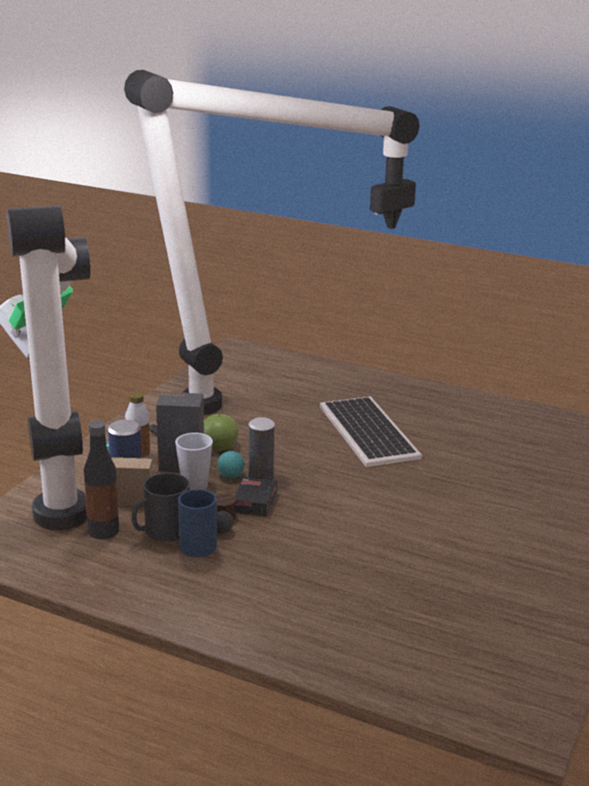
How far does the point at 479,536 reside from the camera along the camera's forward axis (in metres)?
2.130

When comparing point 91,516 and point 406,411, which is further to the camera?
point 406,411

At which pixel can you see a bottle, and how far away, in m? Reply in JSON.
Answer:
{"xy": [100, 486], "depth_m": 2.043}

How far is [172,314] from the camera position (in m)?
5.507

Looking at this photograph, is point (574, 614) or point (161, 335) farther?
point (161, 335)

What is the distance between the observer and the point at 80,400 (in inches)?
181.50

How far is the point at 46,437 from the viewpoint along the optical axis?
2041 mm

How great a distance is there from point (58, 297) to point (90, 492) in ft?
1.204

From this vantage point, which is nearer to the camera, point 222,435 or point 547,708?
point 547,708

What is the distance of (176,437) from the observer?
2293mm

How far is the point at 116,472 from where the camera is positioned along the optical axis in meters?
2.169

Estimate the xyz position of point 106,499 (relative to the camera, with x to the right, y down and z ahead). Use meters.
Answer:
(-0.352, 0.199, 2.059)

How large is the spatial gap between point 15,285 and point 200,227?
1.410m

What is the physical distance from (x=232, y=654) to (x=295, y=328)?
3658mm

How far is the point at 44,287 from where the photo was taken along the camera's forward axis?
6.419 ft

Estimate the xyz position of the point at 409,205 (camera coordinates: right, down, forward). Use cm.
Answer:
(28.1, -46.0, 269.2)

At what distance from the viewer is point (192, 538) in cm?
202.8

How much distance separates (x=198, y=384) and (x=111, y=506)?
551 millimetres
